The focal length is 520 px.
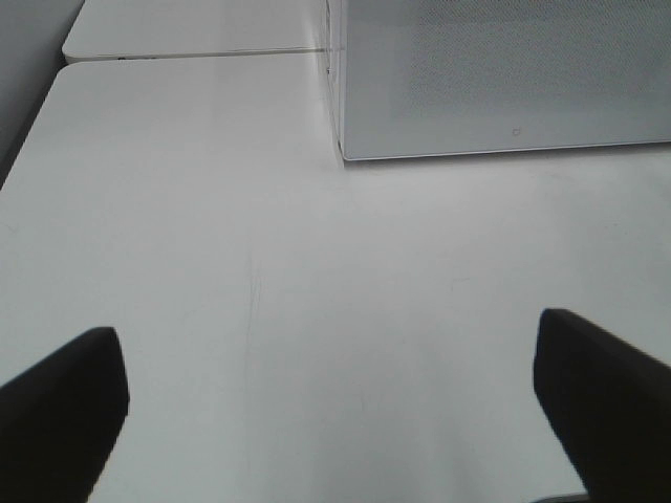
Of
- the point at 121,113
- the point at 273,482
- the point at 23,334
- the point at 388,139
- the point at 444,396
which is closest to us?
the point at 273,482

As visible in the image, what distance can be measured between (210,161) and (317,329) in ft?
0.781

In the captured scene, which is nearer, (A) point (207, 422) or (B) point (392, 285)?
(A) point (207, 422)

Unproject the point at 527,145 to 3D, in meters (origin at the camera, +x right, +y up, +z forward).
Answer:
(0.198, 0.085, 0.530)

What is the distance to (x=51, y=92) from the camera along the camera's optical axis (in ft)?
2.126

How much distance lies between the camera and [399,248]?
1.533 feet

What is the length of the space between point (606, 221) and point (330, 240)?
256mm

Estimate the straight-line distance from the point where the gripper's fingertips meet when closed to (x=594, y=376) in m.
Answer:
0.054

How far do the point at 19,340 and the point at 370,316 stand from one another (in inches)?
10.96

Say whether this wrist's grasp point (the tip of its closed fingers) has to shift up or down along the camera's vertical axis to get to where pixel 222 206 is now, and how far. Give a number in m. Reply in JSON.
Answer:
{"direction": "up", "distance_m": 0.053}

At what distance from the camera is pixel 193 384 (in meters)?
0.385

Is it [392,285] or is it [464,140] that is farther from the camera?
[464,140]

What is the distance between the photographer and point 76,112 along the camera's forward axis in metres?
0.618

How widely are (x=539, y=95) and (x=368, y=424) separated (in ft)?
1.090

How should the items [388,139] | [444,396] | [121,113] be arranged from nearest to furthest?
[444,396]
[388,139]
[121,113]

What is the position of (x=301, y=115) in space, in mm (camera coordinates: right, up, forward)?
(-38, 132, 606)

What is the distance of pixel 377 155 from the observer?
521 mm

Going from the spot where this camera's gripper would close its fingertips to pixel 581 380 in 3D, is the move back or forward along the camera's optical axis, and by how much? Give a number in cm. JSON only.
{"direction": "back", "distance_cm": 1.8}

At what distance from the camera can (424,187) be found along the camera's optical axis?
1.704 ft

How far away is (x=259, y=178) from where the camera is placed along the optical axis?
535 mm

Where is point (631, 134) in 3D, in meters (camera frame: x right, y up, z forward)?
(0.301, 0.095, 0.528)

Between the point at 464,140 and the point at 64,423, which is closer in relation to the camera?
the point at 64,423

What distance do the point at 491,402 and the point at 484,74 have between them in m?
0.277

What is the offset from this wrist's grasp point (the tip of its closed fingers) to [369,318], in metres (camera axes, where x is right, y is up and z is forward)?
(0.029, -0.041, 0.298)

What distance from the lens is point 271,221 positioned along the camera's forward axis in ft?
1.618

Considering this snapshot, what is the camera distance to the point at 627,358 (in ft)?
0.306

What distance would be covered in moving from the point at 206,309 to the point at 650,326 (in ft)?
1.161
